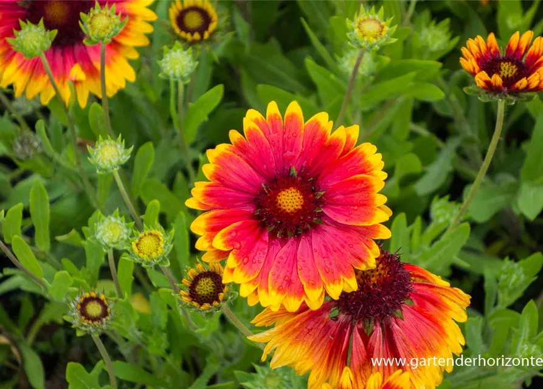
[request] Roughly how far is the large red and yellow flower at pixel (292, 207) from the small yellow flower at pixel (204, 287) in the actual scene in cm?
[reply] It comes to 4.2 cm.
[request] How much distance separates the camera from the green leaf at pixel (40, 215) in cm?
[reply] 36.9 cm.
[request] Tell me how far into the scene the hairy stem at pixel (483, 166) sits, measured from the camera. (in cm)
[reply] 32.4 cm.
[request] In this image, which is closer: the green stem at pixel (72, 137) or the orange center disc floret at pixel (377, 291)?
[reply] Closer: the orange center disc floret
